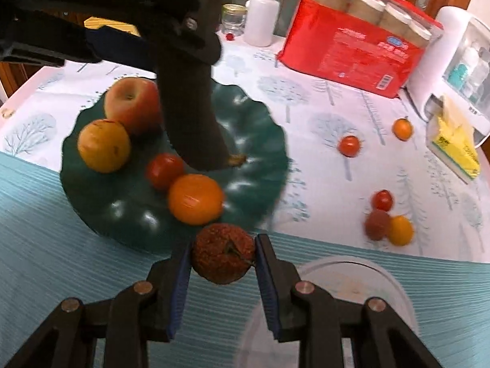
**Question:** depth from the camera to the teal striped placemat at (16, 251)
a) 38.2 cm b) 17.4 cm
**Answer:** b)

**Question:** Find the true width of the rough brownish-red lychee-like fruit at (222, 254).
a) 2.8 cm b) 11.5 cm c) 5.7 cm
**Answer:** a)

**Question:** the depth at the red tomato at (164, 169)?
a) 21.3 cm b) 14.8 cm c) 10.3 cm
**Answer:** a)

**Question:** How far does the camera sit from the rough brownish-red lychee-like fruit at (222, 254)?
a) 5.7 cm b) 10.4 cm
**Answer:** b)

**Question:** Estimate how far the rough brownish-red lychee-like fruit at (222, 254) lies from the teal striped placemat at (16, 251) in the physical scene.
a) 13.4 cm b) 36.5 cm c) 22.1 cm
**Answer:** c)

